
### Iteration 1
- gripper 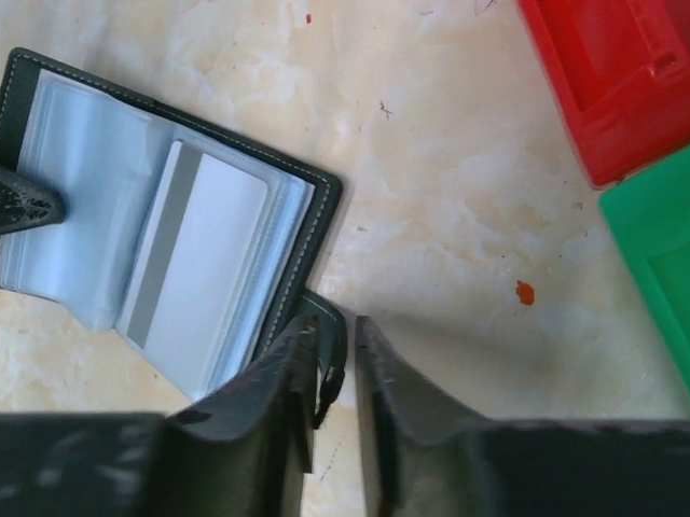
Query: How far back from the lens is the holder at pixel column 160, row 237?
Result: around 190 mm
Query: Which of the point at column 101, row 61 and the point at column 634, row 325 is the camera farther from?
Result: the point at column 101, row 61
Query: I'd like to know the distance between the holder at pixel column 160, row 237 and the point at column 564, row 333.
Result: around 153 mm

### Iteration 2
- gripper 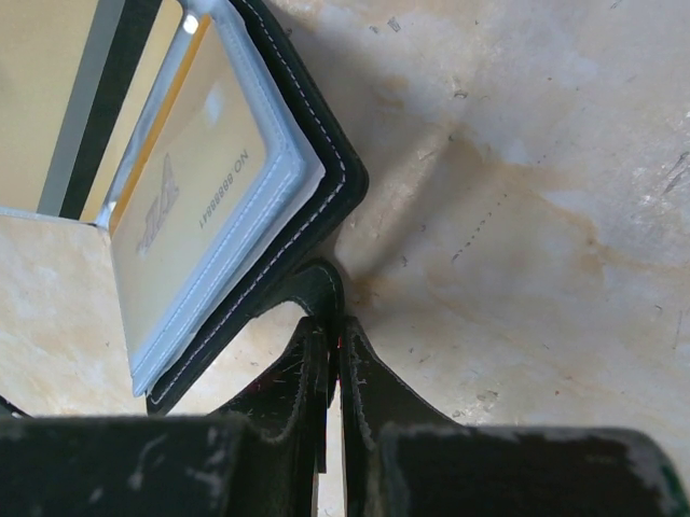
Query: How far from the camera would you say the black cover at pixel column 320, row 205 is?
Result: around 87 mm
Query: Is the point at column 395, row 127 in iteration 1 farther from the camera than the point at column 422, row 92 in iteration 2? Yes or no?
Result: yes

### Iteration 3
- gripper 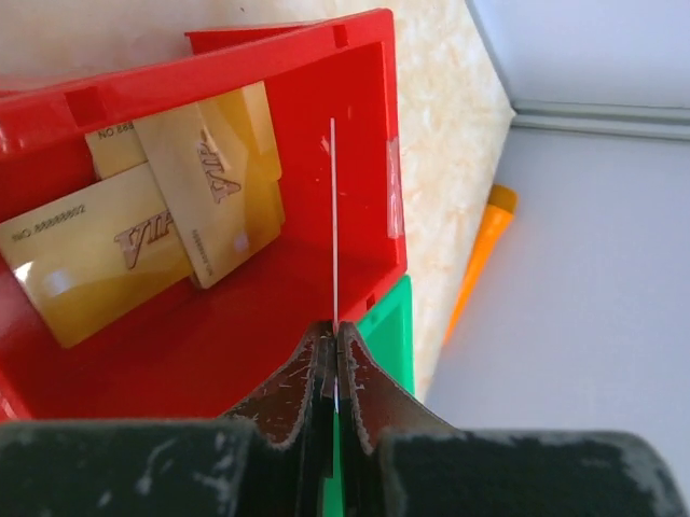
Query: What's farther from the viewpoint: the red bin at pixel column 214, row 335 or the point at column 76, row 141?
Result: the red bin at pixel column 214, row 335
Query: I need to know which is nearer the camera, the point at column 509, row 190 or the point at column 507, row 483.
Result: the point at column 507, row 483
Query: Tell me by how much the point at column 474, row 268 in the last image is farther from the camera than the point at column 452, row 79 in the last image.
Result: around 186 mm
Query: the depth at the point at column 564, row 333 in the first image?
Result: around 130 mm
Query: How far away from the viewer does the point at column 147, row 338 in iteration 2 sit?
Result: around 123 mm
